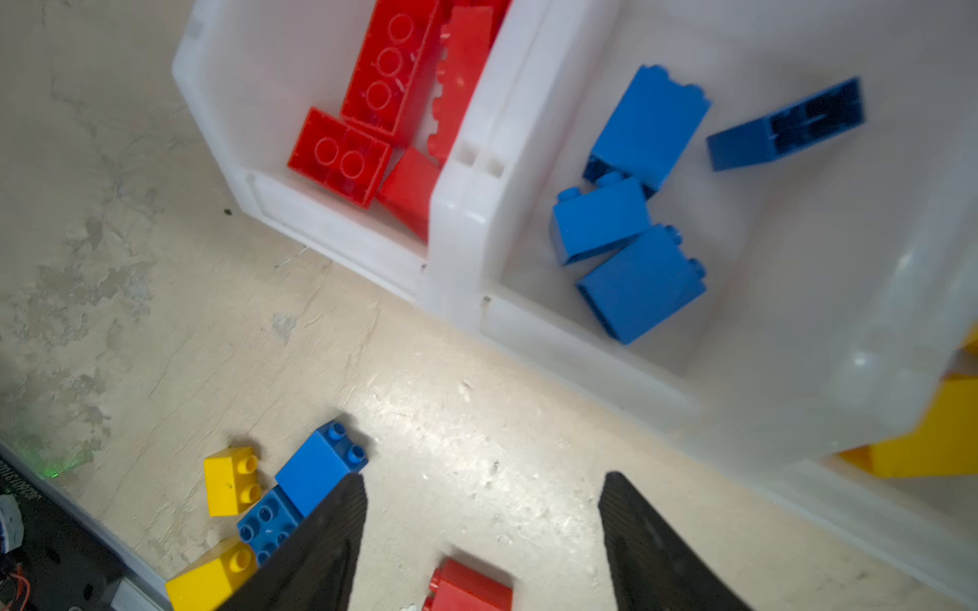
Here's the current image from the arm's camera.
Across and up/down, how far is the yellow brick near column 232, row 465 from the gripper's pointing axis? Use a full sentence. In the end effector's frame, pointing the fingers straight at the yellow brick near column 232, row 465 calls for a shift of 14.1 cm to the left and 7.9 cm down.
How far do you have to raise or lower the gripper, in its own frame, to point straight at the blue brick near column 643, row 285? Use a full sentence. The TCP, moving up or down in the tool frame to center on the blue brick near column 643, row 285, needs to go 3.0 cm up.
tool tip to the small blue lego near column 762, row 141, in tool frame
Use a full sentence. Relative to the jaws and in their own frame, the small blue lego near column 762, row 141 is 10.4 cm to the right, 8.0 cm up and 7.5 cm forward.
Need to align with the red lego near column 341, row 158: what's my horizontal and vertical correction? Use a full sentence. Along its own axes, the gripper should go toward the red lego near column 341, row 158 by 6.9 cm to the left and 6.9 cm up.
